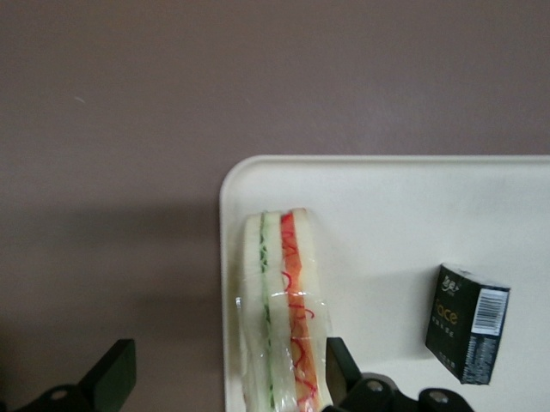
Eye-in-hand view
- Is the box at (468, 322) narrow enough to be grasped by fingers that can open only to 10 cm? Answer in JSON.
- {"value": true}
- To reach the sandwich, does the box at (468, 322) need to go left or right, judging by the image? Answer in JSON.
- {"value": "left"}
- The tray at (404, 223): which way does the sandwich have to move to get there, right or left? Answer in JSON.
- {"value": "right"}
- Answer up or down. In the frame, which way is the tray at (404, 223) from the box at (468, 322)? Answer in JSON.
- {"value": "up"}
- Toward the tray at (404, 223) in the image: is the sandwich moved up or down? Answer in JSON.
- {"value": "up"}
